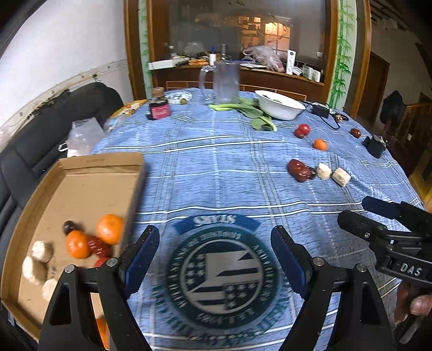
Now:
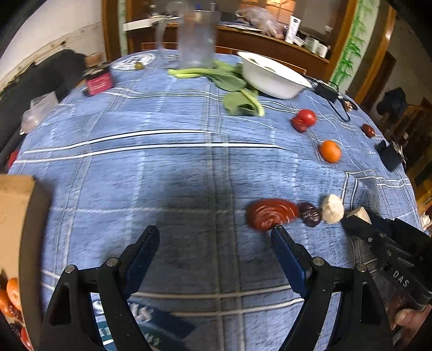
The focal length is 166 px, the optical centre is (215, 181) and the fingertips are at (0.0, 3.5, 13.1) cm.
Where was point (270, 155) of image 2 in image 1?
[283, 146]
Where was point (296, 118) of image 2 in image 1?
[296, 130]
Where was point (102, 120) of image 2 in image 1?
[182, 131]
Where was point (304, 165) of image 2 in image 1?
[301, 149]
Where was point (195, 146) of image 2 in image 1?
[245, 143]
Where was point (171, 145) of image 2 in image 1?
[231, 143]
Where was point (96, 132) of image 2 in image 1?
[181, 136]
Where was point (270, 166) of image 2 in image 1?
[283, 153]
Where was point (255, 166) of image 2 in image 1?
[276, 153]
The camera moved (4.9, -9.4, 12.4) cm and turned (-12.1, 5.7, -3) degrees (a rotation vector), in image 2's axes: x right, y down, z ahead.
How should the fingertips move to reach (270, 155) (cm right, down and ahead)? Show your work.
Same point in image 1: (283, 146)
Lens distortion: too large to triangulate
Estimated depth ≈ 15.4 cm
Right of the camera ≈ 5.4 cm
Down from the camera ≈ -2.6 cm
Offset = (right, down, depth) - fingertips = (5.4, -2.6, 15.4) - (0.0, 3.5, 13.1) = (5.4, -6.1, 2.3) cm
Between the fingers? no
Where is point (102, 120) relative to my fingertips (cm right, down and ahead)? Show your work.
Same point in image 1: (182, 131)
Lens distortion: too large to triangulate
Estimated depth ≈ 15.8 cm
Right of the camera ≈ -13.7 cm
Down from the camera ≈ -7.4 cm
Offset = (right, down, depth) - fingertips = (-13.7, -7.4, 15.8) - (0.0, 3.5, 13.1) = (-13.7, -10.9, 2.7) cm
Between the fingers? no
